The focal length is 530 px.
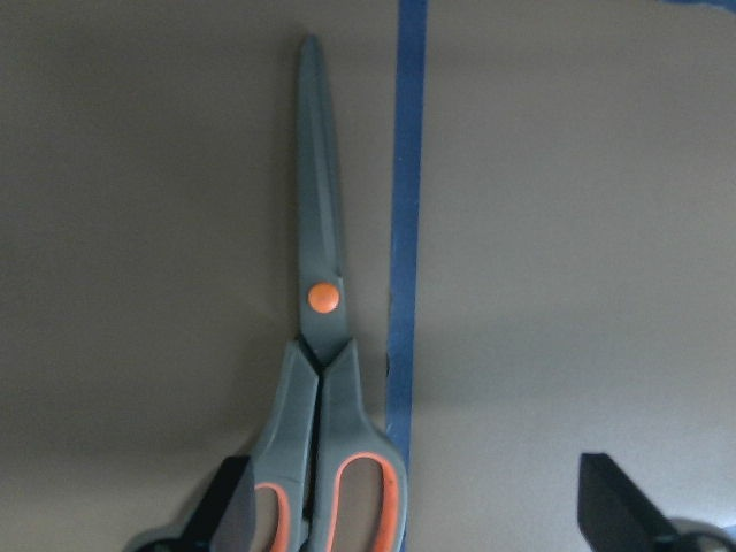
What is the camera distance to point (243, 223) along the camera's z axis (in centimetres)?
16.8

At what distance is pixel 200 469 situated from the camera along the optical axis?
0.581 ft

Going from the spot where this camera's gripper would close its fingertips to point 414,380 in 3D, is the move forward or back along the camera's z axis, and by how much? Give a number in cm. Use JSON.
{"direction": "forward", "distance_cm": 3.5}

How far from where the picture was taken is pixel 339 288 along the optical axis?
0.18 m

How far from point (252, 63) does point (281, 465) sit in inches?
5.05

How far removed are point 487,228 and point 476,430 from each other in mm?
78

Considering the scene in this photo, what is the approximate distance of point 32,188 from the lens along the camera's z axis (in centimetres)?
15.0

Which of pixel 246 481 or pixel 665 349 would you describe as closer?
pixel 246 481

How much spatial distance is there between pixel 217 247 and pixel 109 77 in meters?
0.06

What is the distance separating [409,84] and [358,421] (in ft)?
0.38

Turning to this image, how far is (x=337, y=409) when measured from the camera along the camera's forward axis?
180 mm

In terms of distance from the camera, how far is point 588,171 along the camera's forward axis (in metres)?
0.20

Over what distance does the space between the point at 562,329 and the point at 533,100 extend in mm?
88

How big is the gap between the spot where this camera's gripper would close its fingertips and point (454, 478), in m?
0.06

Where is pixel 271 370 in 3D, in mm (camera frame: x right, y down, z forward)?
(-34, 32, 179)

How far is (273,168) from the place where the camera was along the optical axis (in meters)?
0.17

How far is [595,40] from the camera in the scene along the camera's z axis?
194mm

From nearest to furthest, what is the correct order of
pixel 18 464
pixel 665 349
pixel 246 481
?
pixel 246 481, pixel 18 464, pixel 665 349

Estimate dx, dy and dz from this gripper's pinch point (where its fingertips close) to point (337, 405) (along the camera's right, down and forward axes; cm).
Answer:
(-2.4, -1.4, 1.9)

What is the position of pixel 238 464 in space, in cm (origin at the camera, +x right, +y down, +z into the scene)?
(-3.5, 4.9, 13.9)

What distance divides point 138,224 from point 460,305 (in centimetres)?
11.2

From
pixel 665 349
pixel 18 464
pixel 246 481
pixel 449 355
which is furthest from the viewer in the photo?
pixel 665 349

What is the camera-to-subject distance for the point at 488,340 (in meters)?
0.20

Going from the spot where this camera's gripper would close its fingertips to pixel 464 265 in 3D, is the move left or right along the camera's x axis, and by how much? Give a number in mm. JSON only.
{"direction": "right", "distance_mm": 21}

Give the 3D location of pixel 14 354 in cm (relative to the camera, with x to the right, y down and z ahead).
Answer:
(-10.5, 2.3, 15.5)

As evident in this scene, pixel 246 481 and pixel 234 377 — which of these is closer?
pixel 246 481
